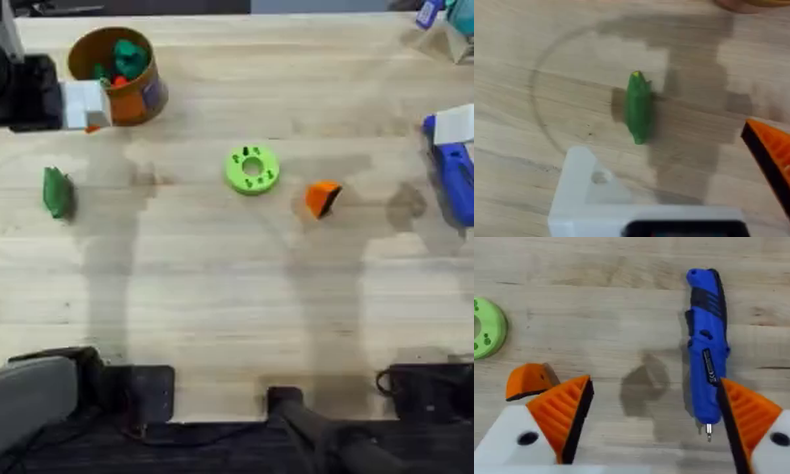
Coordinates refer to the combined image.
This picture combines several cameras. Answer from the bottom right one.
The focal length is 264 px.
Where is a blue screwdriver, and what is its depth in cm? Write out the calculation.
Pixel: (705, 345)
Edge pixels: (704, 268), (712, 425)
Apparent span = √((712 - 704)² + (425 - 268)²) = 157 px
Physical span ≈ 20.2 cm
Distance from the camera = focal length · physical span / apparent span = 264 · 20.2 / 157 = 34.0 cm
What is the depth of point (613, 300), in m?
0.382
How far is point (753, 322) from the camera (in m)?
0.375
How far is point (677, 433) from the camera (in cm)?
37.6
